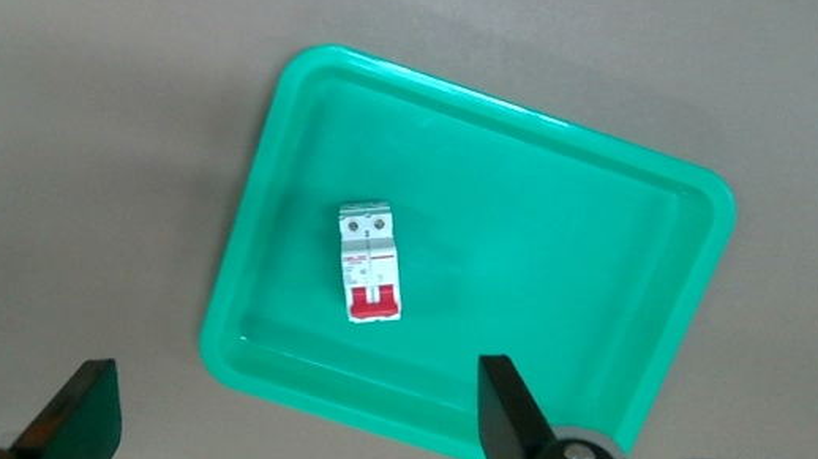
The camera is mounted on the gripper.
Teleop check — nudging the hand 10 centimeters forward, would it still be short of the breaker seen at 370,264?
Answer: Yes.
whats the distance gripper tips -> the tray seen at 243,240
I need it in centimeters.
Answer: About 27.0 centimeters.
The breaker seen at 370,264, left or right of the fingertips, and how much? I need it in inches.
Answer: About 1.3 inches right.
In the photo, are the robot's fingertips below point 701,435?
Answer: No.
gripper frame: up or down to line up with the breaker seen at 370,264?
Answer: Move the gripper down.
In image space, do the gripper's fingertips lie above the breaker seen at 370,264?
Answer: No.
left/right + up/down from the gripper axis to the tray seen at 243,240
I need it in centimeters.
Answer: It's 5.3 centimeters left and 3.7 centimeters down.
